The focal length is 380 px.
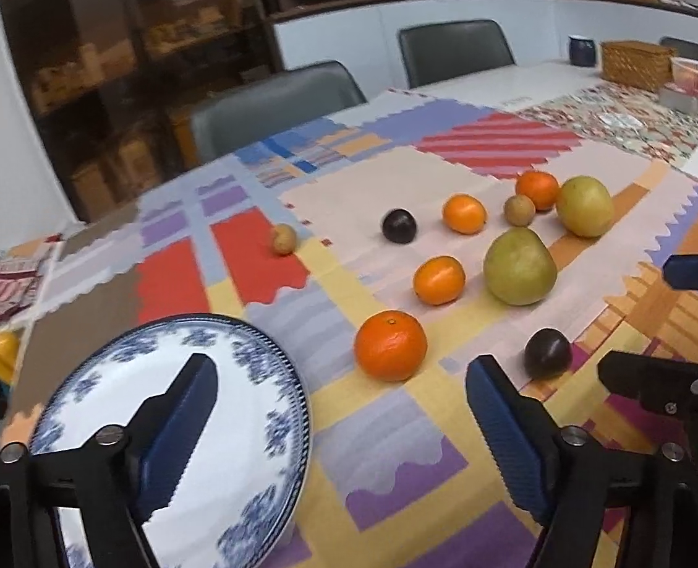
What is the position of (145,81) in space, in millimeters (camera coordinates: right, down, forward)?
(-674, -657, 995)

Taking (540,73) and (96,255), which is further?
(540,73)

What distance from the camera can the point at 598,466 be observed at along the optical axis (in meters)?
0.062

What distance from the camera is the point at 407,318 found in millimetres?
204

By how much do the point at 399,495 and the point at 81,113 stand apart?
137.9 centimetres

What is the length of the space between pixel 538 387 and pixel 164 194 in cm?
58.0

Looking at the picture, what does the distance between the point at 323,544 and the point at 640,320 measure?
22.7 cm

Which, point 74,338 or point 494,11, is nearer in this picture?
point 74,338

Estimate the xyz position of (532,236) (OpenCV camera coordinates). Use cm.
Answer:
(11.3, -2.8, 21.3)

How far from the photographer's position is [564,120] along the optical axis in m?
0.477

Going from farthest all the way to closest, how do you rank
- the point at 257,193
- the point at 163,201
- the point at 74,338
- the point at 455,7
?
1. the point at 455,7
2. the point at 163,201
3. the point at 257,193
4. the point at 74,338

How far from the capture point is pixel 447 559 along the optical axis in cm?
12.9

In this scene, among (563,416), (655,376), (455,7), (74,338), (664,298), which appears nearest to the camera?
(655,376)

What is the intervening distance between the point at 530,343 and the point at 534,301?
0.040 metres

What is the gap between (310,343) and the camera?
0.247 metres

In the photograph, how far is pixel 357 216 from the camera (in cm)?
36.0

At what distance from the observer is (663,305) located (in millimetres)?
196

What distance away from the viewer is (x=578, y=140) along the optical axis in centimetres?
40.5

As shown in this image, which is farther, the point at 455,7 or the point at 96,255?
the point at 455,7

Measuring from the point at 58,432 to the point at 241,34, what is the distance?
1311 millimetres

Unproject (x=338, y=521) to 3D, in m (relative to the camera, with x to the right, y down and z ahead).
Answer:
(-0.004, 0.112, 0.154)

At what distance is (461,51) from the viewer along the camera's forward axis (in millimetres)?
891

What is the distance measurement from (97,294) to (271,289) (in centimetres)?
22.6
